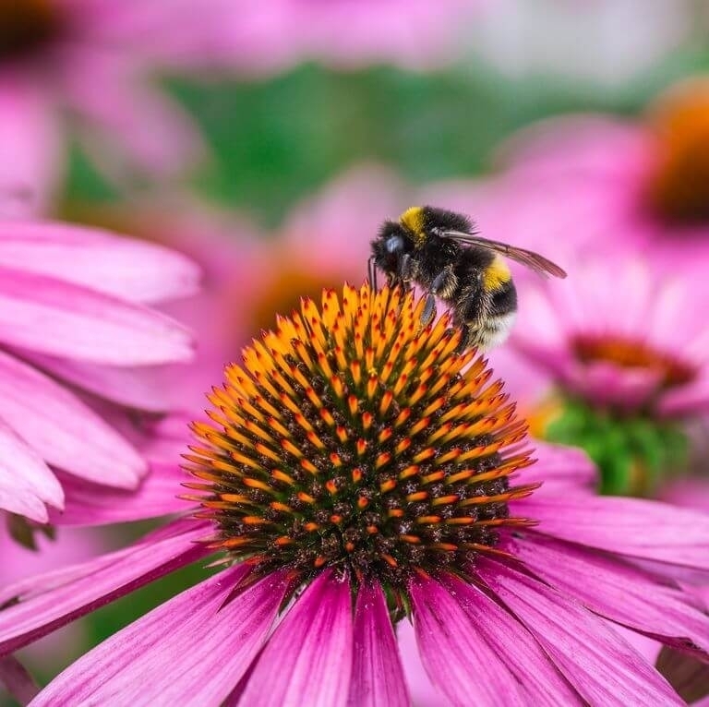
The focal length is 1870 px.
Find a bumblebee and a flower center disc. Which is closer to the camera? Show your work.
Bumblebee: pixel (455, 270), depth ≈ 19.3 cm
Flower center disc: pixel (357, 444), depth ≈ 16.9 cm
Depths: 16.9 < 19.3
Closer to the camera: flower center disc
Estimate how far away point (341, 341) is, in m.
0.177
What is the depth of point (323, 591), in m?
0.162
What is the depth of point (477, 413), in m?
0.176
